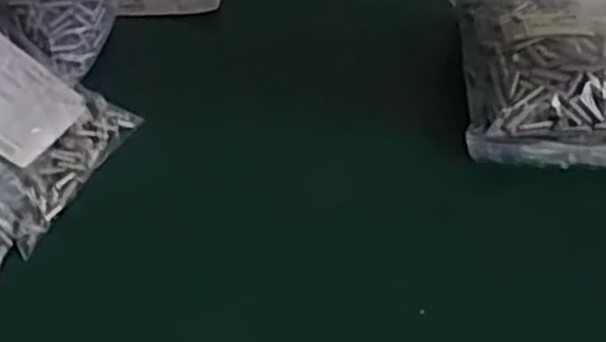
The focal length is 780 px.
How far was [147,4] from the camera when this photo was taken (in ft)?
2.274

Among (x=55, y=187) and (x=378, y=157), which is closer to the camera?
(x=55, y=187)

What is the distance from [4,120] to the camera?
1.646ft

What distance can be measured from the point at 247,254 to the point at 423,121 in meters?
0.213

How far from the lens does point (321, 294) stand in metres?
0.718

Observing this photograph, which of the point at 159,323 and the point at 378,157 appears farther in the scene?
the point at 159,323

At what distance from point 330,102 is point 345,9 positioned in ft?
0.275

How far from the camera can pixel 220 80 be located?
2.452 feet

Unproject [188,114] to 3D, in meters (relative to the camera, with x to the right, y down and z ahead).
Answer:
(-0.112, -0.056, 0.757)

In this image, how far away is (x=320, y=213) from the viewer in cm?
71.4

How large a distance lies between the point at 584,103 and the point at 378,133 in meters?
0.186

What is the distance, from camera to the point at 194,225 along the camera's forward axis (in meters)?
0.750

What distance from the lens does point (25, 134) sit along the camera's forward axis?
0.506 meters

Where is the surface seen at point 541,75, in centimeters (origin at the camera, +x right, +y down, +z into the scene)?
(16.2, -6.6, 54.5)

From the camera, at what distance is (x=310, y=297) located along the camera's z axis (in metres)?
0.722

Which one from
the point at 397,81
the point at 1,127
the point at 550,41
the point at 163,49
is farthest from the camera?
the point at 163,49

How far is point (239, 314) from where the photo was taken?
0.741 meters

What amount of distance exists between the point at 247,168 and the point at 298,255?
0.312ft

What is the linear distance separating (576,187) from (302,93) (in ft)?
0.851

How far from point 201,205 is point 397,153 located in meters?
0.202

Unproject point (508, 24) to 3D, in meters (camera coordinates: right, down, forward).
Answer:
(0.151, -0.109, 0.585)

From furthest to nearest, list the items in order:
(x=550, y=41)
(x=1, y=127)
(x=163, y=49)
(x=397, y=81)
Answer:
1. (x=163, y=49)
2. (x=397, y=81)
3. (x=550, y=41)
4. (x=1, y=127)

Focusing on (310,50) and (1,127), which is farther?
(310,50)
